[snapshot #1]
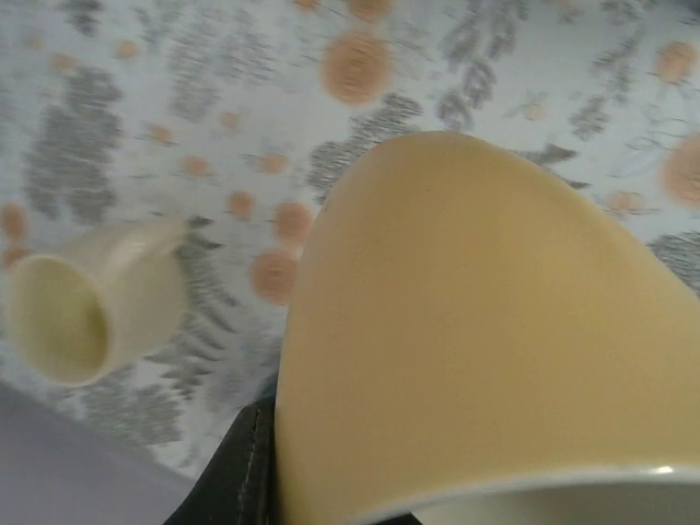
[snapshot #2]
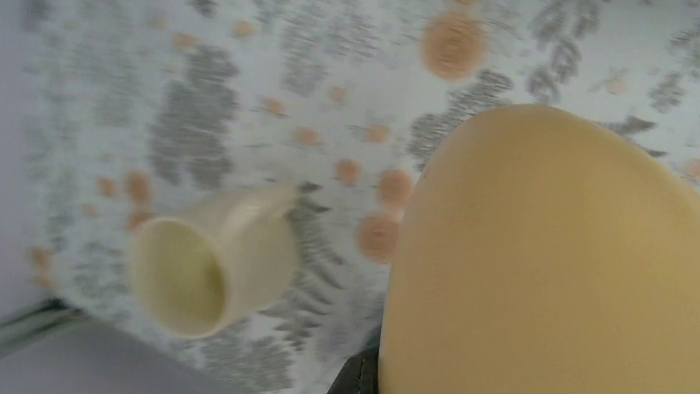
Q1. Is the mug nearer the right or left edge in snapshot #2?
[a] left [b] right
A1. a

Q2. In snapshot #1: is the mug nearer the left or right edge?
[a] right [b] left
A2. b

